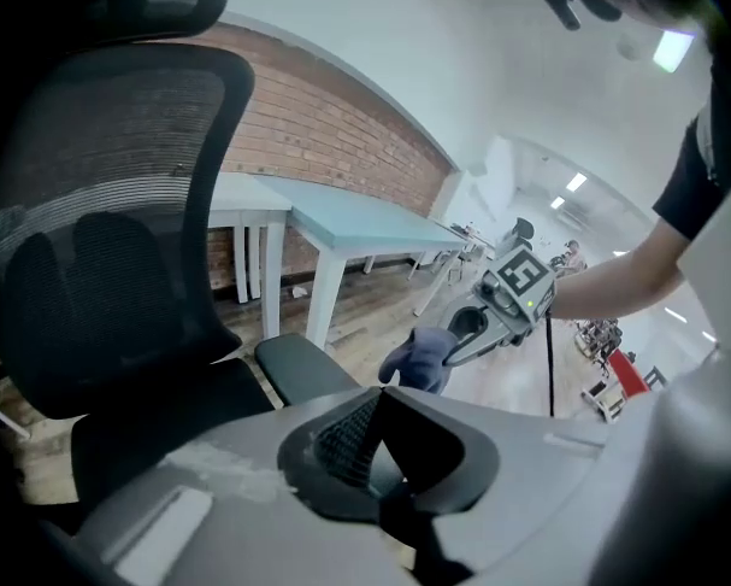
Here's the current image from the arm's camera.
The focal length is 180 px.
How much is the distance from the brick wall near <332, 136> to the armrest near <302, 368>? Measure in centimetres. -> about 120.5 centimetres
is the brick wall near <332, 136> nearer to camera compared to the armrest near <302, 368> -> no
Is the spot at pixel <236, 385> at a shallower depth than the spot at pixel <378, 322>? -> yes
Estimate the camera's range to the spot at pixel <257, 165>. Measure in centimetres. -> about 73.2 centimetres
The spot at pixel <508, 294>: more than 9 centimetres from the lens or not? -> yes
